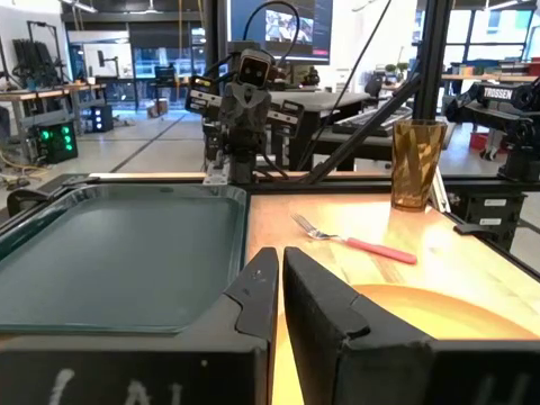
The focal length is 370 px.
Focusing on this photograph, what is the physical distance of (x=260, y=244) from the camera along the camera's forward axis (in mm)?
535

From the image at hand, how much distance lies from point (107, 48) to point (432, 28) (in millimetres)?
5780

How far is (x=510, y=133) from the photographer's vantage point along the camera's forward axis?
79.5 centimetres

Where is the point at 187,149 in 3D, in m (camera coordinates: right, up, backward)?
(-1.087, 0.694, -4.699)

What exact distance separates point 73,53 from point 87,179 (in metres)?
5.587

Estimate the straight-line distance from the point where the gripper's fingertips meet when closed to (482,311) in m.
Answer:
0.308

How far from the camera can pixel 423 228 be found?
602 mm

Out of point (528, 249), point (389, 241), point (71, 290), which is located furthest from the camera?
point (528, 249)

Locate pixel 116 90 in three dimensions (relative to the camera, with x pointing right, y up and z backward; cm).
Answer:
(-244.8, 177.6, -564.4)

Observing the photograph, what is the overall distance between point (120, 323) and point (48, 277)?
0.489ft

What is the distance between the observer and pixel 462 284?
1.436ft

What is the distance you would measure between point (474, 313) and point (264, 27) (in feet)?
3.568

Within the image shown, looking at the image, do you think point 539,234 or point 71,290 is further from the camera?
point 539,234

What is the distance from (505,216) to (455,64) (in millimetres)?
5213

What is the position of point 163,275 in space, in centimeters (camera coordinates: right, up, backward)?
(-13.3, -9.0, -44.6)

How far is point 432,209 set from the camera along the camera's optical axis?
68.6cm

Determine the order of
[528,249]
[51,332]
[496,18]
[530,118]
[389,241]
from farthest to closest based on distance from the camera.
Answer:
[496,18] > [528,249] > [530,118] > [389,241] > [51,332]

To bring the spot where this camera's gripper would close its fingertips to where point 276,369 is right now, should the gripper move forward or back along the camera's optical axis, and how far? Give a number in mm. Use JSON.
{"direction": "forward", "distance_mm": 182}

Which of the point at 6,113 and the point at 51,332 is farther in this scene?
the point at 6,113

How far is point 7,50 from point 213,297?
5383 mm

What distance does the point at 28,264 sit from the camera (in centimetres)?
45.8

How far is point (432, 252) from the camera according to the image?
0.517 metres

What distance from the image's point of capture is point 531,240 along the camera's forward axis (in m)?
2.558

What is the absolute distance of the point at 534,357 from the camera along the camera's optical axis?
1.40 inches

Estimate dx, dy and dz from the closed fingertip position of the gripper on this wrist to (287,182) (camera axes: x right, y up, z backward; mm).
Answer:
(31, 61, -658)

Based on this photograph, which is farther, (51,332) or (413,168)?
(413,168)

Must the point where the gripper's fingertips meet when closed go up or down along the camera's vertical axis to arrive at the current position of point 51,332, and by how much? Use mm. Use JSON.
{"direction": "down", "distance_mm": 101}
